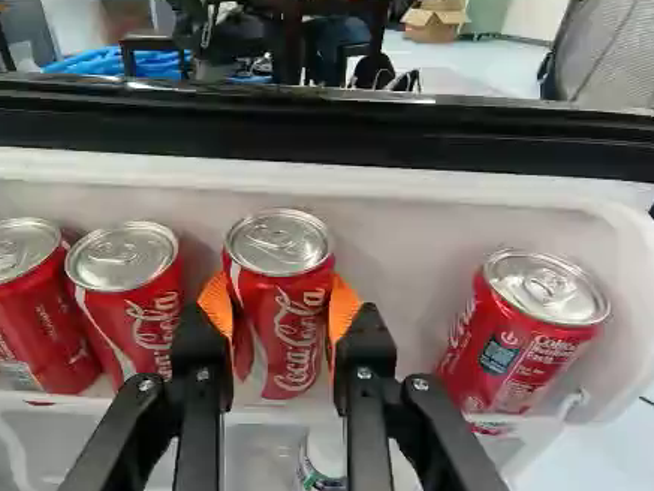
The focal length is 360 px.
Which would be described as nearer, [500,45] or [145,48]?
[145,48]

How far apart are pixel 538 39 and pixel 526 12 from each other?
484mm

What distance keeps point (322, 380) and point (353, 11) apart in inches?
95.71

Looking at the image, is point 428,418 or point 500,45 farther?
point 500,45

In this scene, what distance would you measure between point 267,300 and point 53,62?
365.2 cm

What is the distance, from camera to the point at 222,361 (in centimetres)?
13.1

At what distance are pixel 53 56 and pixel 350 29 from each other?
2.439m

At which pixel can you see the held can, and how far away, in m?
(280,324), 0.176 m

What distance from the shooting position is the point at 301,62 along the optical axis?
2166 mm

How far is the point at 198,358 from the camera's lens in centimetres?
13.0

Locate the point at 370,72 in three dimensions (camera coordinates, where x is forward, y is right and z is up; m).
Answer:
(2.502, 0.296, 1.208)

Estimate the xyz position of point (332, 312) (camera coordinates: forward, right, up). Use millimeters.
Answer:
(165, 2, -30)

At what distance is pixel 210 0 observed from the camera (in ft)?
5.764

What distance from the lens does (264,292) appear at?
6.44 inches

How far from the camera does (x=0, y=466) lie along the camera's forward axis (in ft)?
1.197

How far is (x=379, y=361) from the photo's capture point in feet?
0.468

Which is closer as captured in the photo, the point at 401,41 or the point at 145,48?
the point at 145,48

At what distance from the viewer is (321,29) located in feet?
8.144

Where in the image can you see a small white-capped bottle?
(324,472)
